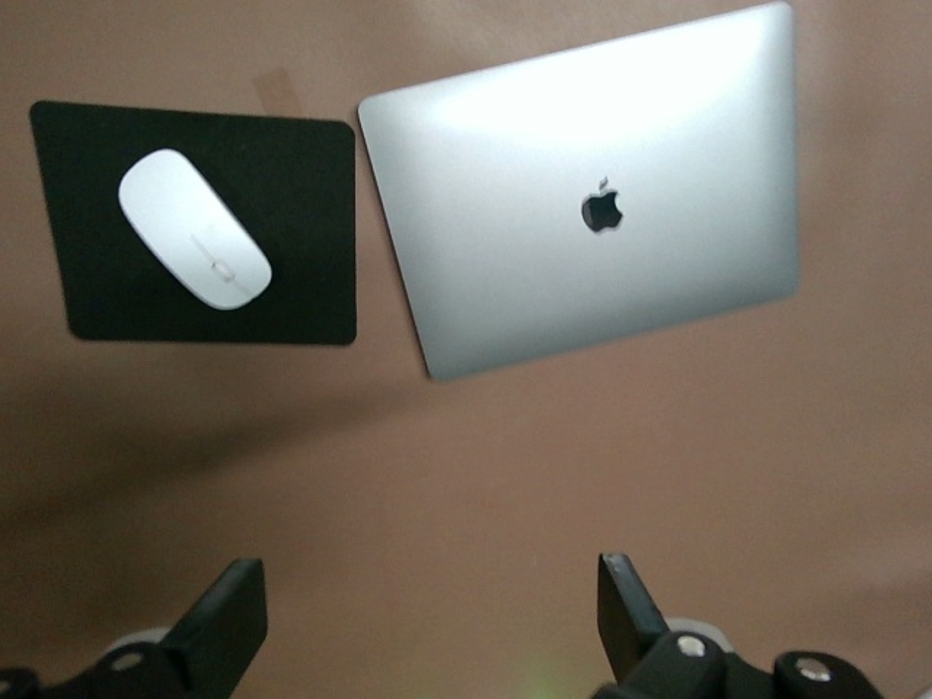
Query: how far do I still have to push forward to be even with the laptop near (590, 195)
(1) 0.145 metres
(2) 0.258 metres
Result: (2)
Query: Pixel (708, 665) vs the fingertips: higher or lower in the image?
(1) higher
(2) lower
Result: (2)
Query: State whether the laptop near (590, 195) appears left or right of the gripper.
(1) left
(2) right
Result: (2)
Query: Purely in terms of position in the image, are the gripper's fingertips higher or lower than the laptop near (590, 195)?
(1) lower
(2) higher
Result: (1)
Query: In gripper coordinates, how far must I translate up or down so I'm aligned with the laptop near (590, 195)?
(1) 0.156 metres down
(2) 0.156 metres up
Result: (2)
